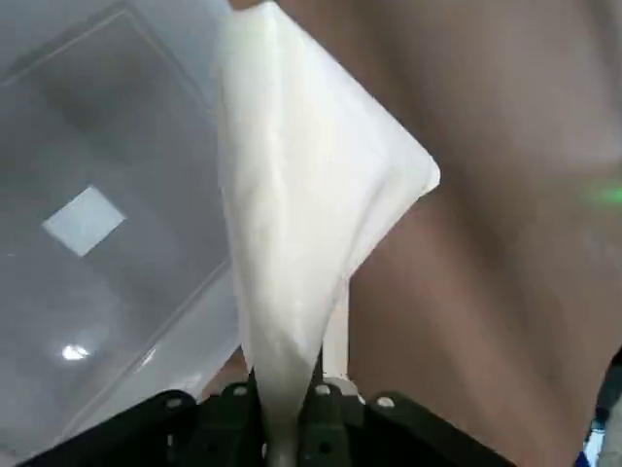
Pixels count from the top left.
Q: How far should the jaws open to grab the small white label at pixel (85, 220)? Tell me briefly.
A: Best guess: 5 centimetres.
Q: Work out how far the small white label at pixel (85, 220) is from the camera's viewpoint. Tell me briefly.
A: Approximately 30 centimetres.
